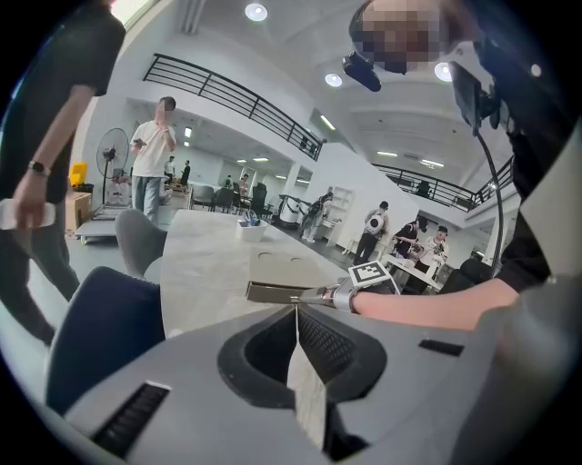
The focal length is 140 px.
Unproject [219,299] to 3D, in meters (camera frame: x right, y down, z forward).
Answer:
(-0.166, 0.143, 0.264)

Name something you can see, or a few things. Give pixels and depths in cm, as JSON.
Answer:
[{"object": "box", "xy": [283, 292], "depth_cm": 31.8}]

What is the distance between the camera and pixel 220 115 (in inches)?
99.72

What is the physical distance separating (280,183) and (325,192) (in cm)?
292.7

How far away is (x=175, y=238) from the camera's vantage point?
1.348ft

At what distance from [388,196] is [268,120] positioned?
4264mm

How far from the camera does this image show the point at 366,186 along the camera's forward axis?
3.723 metres

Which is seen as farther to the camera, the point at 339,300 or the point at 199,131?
the point at 199,131

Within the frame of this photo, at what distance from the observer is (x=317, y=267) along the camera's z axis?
472 millimetres

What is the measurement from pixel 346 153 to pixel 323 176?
115.9 cm

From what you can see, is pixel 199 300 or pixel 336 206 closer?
pixel 199 300

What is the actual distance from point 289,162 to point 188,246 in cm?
554.0

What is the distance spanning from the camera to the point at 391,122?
169.81 inches

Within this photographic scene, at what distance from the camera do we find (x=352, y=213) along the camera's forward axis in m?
4.062

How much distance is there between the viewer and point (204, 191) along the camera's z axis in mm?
2504

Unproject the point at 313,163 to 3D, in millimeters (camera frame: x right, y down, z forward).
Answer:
(740, -2859, 5112)

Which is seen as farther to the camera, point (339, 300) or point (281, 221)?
point (281, 221)

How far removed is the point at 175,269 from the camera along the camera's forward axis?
28.5cm
